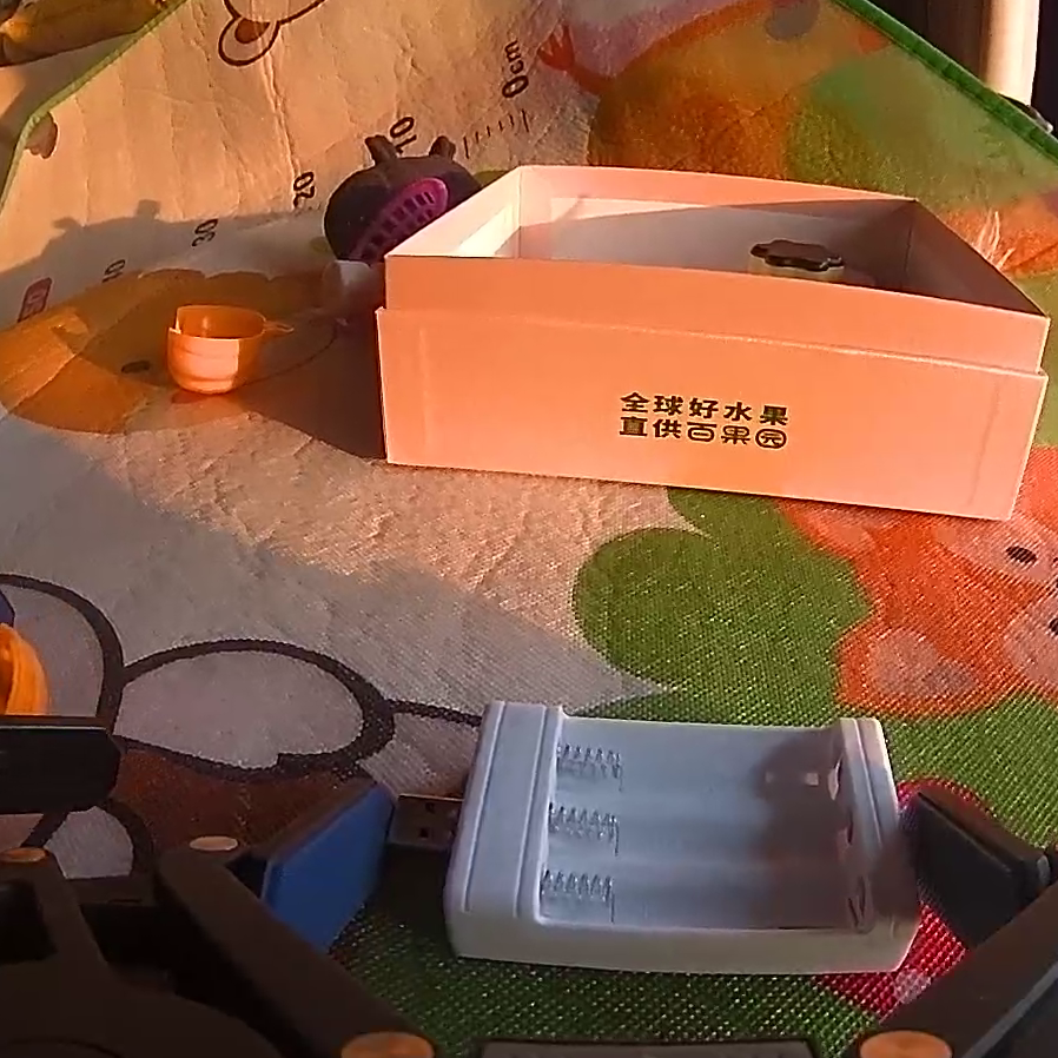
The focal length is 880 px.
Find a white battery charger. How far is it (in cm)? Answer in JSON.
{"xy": [670, 854], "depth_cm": 12.7}
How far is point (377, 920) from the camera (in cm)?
12.7
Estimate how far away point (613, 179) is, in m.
0.382
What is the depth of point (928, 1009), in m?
0.062
